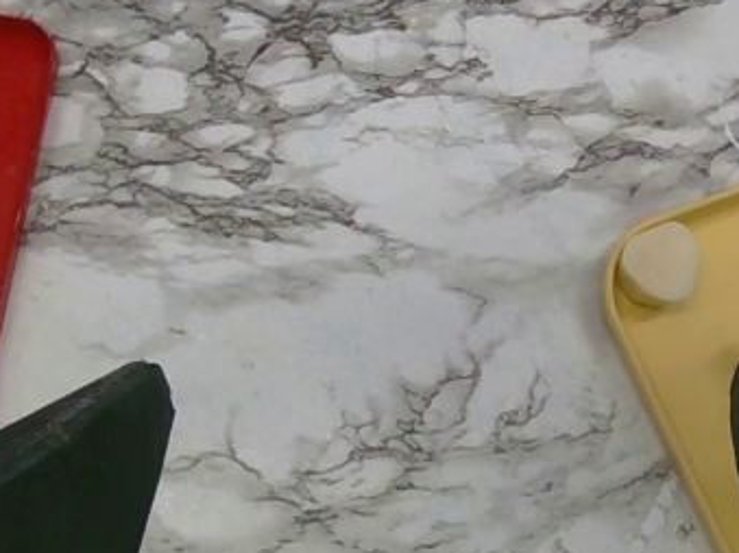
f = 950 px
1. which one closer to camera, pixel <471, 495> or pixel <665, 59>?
pixel <471, 495>
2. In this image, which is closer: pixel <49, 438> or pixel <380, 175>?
pixel <49, 438>
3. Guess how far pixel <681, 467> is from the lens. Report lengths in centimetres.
34.6 cm
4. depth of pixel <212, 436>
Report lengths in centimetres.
34.6 cm
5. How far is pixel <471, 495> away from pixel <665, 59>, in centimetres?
21.4 cm
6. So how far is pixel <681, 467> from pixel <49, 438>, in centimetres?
28.3 cm
